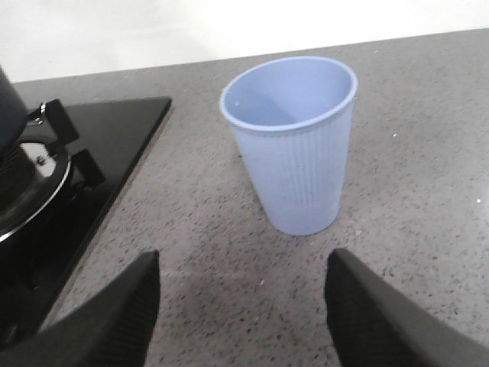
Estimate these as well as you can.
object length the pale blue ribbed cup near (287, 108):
0.12 metres.
